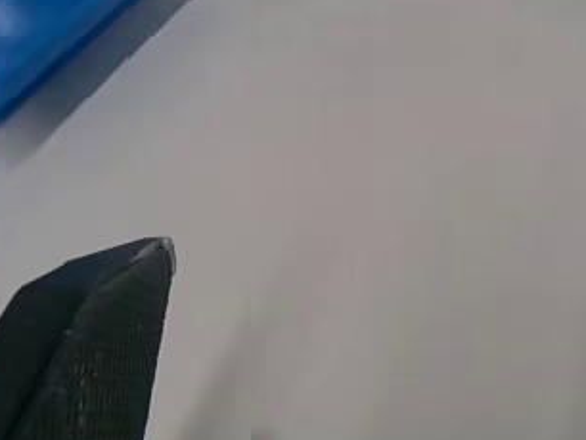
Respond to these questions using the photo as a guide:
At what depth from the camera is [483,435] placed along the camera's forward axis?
5.71 inches

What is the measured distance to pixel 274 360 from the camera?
0.166 metres

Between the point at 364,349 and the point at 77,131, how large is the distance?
12.3 cm

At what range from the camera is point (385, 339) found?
16.6 centimetres

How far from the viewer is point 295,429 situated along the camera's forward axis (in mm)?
154

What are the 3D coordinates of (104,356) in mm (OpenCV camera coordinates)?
(-19, 14, 80)

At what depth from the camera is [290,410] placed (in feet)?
0.515

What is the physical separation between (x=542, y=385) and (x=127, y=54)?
18.4cm

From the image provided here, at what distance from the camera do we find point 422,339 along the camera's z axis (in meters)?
0.164

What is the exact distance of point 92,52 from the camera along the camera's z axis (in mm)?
273

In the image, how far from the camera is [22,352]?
7.0 centimetres

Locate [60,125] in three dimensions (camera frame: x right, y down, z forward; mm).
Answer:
(-72, -30, 243)

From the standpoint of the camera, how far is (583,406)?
0.466 feet

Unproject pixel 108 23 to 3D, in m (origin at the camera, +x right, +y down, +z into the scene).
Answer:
(-0.067, -0.072, 0.281)
